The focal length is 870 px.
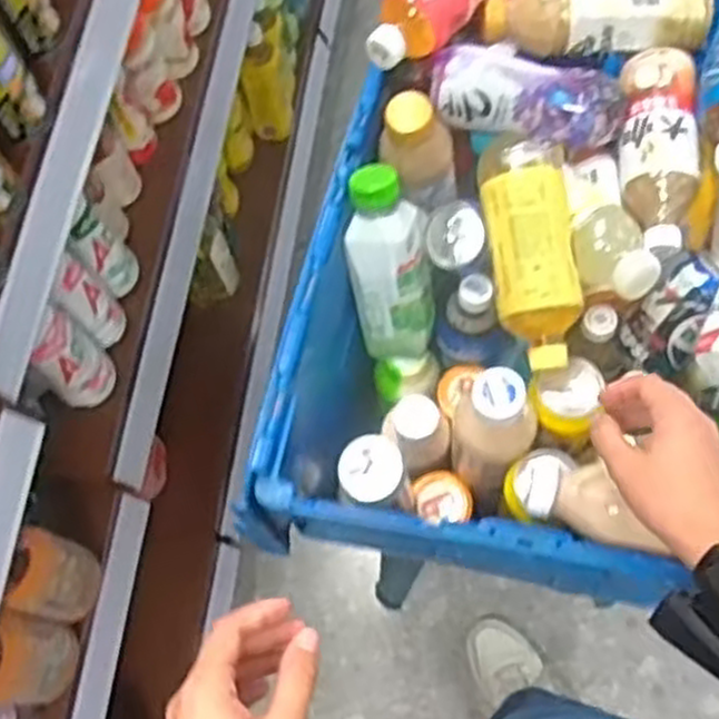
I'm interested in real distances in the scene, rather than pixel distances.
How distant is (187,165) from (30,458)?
503 millimetres

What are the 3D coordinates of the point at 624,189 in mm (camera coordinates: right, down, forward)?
(231, -147, 755)

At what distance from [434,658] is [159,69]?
0.876 metres

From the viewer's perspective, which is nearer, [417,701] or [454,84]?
[454,84]

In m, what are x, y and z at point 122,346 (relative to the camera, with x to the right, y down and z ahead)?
(-0.262, -0.013, 0.980)

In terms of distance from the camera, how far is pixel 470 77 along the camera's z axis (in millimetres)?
730

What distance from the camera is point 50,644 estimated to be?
833mm

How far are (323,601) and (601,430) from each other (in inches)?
32.29

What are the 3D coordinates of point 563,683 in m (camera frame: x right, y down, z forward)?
(0.293, 0.465, 1.215)

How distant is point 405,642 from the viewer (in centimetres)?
126.6

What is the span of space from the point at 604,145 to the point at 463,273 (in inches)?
6.83

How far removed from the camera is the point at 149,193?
1055mm

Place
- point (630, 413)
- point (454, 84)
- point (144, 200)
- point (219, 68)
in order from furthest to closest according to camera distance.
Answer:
point (219, 68), point (144, 200), point (454, 84), point (630, 413)

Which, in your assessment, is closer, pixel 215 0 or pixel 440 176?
pixel 440 176

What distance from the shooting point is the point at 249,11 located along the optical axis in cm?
120.7

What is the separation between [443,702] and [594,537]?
0.727 metres

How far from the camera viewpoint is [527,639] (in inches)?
48.72

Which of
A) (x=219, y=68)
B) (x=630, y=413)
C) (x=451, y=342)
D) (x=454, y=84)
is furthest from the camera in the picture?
(x=219, y=68)

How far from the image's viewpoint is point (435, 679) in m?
1.246

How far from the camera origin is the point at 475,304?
2.477 feet

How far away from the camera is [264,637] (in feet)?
1.493

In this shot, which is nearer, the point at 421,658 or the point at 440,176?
the point at 440,176

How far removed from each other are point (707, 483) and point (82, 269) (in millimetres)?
652
